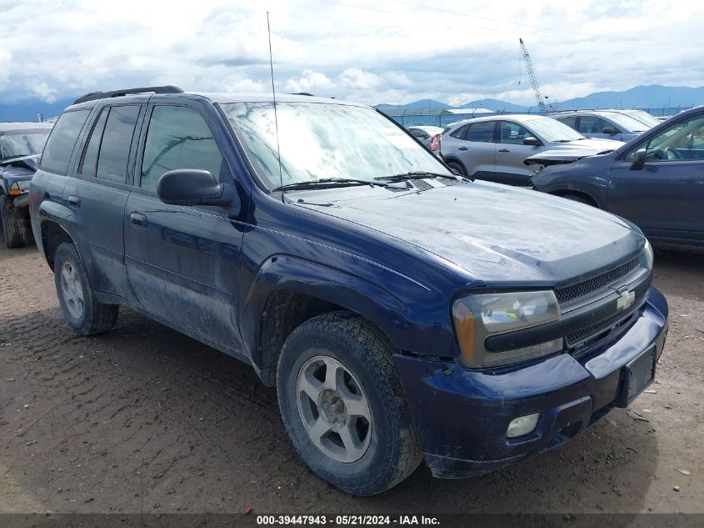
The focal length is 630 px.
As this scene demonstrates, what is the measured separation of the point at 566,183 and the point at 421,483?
5.07m

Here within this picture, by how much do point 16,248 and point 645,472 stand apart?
29.6 ft

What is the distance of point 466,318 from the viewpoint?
232 cm

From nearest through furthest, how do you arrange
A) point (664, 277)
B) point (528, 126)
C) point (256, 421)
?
point (256, 421) < point (664, 277) < point (528, 126)

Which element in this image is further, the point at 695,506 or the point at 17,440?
the point at 17,440

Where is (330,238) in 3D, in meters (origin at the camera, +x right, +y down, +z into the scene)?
(-0.09, -0.11, 2.74)

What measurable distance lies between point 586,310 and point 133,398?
2753 millimetres

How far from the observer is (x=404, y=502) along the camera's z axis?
110 inches

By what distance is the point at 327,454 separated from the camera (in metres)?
2.89

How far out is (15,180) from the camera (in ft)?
29.6

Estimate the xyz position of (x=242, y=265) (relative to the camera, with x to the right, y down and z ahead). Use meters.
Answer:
(-0.54, 0.01, 3.11)

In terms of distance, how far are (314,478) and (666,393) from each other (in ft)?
7.22

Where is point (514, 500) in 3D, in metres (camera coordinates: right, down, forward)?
(0.72, 1.05, 2.79)

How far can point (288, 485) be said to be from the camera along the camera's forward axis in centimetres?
294

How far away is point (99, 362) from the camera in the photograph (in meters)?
4.51

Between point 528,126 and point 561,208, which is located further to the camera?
point 528,126

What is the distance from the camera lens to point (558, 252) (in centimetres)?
266

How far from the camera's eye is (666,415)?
3473 millimetres

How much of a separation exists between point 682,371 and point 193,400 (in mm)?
3102

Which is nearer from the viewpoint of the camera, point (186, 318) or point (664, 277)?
point (186, 318)

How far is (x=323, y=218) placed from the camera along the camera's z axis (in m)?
2.85

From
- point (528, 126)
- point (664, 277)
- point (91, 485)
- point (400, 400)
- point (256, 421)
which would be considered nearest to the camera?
point (400, 400)

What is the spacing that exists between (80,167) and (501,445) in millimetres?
3690
